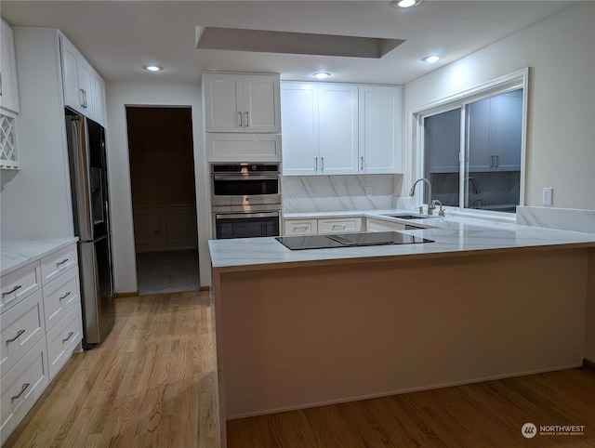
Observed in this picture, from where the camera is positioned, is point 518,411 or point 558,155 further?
point 558,155

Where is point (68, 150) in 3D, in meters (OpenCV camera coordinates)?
(-1.64, -0.53, 2.84)

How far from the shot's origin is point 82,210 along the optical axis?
2.89 m

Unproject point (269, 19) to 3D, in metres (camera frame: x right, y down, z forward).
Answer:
(-0.19, -1.34, 2.61)

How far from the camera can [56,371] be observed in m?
2.43

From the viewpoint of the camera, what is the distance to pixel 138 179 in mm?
7195

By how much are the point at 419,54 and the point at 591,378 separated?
8.77 feet

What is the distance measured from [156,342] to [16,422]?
3.90ft

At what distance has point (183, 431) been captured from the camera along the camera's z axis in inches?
76.6

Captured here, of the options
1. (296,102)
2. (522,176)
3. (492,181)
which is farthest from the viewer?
(296,102)

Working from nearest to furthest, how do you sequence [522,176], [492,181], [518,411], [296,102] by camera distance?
[518,411] < [522,176] < [492,181] < [296,102]

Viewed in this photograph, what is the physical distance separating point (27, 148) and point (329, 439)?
2.67m

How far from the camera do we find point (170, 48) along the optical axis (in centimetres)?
313

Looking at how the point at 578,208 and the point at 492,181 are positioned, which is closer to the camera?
the point at 578,208

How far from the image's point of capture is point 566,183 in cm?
259

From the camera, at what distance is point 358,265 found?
2088mm

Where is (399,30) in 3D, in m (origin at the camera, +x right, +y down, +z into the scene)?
(0.72, -1.38, 2.82)

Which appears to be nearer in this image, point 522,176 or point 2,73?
point 2,73

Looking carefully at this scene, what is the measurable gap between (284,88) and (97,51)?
1.77 metres

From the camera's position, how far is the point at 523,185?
9.62 feet

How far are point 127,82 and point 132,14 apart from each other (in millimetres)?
1783

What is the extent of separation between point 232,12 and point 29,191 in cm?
184

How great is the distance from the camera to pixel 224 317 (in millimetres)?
1948
